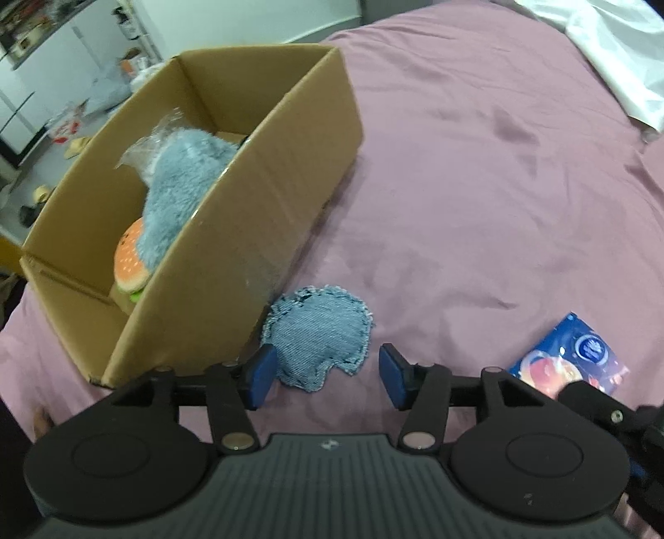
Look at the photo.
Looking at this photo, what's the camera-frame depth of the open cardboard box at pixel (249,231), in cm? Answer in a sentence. Measured from the camera, the open cardboard box at pixel (249,231) is 12.9 cm away.
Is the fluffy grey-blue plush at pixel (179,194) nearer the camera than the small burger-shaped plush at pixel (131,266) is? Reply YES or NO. YES.
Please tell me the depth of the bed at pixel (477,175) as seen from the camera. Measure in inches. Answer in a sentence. In this image, the depth of the bed at pixel (477,175) is roughly 7.4 in.
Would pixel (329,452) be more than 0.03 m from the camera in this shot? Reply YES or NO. YES.
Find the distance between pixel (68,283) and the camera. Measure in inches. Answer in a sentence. From where the picture was taken, pixel (68,283) is about 6.3 in away.
